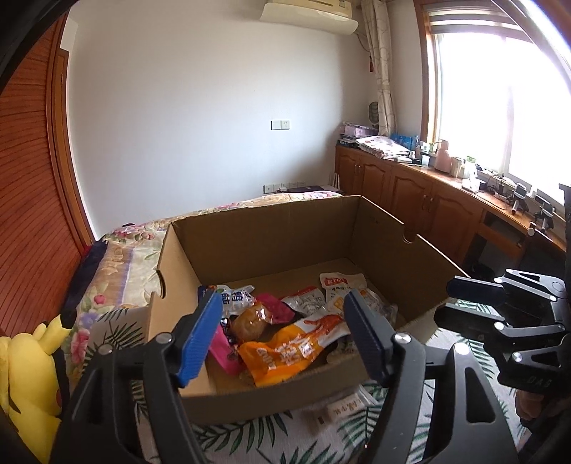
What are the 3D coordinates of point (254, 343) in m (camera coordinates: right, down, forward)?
(-0.033, 0.116, 0.218)

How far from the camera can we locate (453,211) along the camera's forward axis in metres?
1.02

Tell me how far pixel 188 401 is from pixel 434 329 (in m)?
0.26

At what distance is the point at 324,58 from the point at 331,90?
1.107ft

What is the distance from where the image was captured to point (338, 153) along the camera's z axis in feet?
6.62

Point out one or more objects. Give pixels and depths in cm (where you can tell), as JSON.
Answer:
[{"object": "leaf-print bedspread", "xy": [249, 436]}, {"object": "open cardboard box", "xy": [271, 236], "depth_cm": 32.9}, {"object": "small white packet", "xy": [344, 406], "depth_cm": 16.8}]

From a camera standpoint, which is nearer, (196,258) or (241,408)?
(241,408)

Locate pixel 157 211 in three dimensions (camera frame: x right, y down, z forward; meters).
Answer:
(-1.147, -0.232, 1.740)

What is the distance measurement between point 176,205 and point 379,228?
186.7 centimetres

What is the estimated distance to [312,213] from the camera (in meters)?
0.33

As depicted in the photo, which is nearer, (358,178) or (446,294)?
(446,294)

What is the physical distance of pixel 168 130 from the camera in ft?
4.73

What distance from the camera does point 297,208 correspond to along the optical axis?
0.32 meters

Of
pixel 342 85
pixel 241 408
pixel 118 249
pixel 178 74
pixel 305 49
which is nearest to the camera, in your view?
pixel 241 408

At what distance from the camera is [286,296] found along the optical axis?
30.5 centimetres

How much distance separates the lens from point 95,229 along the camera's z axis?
153.2 cm

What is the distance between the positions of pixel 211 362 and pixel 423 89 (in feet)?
6.88

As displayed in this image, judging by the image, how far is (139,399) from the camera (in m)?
0.16
